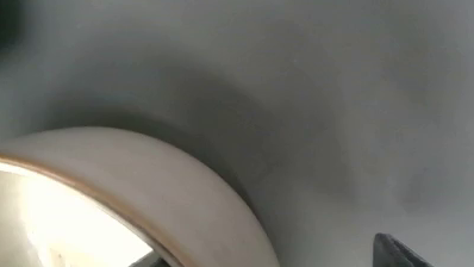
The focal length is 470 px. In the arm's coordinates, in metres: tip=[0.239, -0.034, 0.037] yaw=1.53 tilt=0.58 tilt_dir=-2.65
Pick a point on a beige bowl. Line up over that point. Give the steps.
Beige bowl: pixel (27, 221)
Spot straight below the gripper: (282, 243)
Gap right in the image: about -0.112 m
Gap up in the image: about -0.012 m (as if seen from straight overhead; perspective puts the point's pixel above the landing spot)
Image right, in the arm's axes = (cos(yaw), sin(yaw)) = (cos(1.53), sin(1.53)) = (0.041, 0.999)
Image up, in the arm's axes = (-sin(yaw), cos(yaw)) = (-0.999, 0.041)
Move = gap right * image right + gap up * image up = -0.112 * (0.041, 0.999) + (-0.012) * (-0.999, 0.041) = (0.007, -0.112) m
Goal = tip + move = (0.239, -0.034) + (0.007, -0.112) = (0.246, -0.146) m
Length of the move = sqrt(0.007^2 + (-0.112)^2) = 0.112 m
Lined up already (within 0.02 m)? 0.112 >= 0.02, so no
